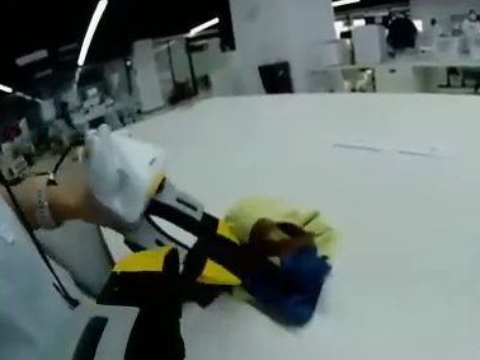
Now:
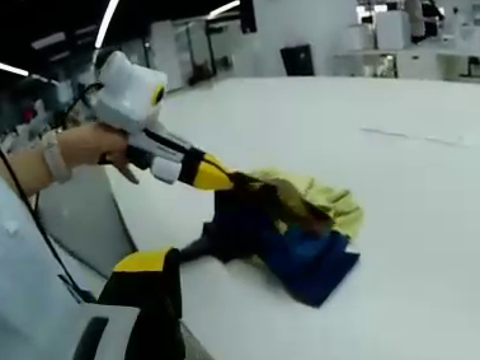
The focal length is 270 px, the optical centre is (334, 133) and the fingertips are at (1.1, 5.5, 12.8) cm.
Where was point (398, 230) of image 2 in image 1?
[373, 248]
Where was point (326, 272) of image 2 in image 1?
[307, 292]
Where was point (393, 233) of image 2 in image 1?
[368, 251]
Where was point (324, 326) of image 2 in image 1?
[309, 344]
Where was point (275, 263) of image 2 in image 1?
[254, 286]
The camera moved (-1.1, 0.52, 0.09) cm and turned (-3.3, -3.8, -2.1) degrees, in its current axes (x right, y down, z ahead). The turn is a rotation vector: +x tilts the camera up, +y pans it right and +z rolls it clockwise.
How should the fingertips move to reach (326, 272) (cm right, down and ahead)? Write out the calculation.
Match in image 1: (307, 292)
Lens distortion: too large to triangulate
Estimated depth ≈ 26.7 cm
Right of the camera ≈ -0.8 cm
Down from the camera ≈ 15.2 cm
Offset = (right, down, depth) − fingertips = (-0.8, 15.2, 26.7) − (1.1, 5.5, 12.8) = (-1.9, 9.7, 13.9) cm
Between the fingers? no
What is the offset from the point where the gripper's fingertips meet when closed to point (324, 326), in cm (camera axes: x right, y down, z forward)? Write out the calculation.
Match in image 1: (309, 344)
Lens distortion: too large to triangulate
Estimated depth ≈ 21.8 cm
Right of the camera ≈ -1.0 cm
Down from the camera ≈ 19.1 cm
Offset = (right, down, depth) − fingertips = (-1.0, 19.1, 21.8) − (1.1, 5.5, 12.8) = (-2.1, 13.6, 9.0) cm
Between the fingers? no
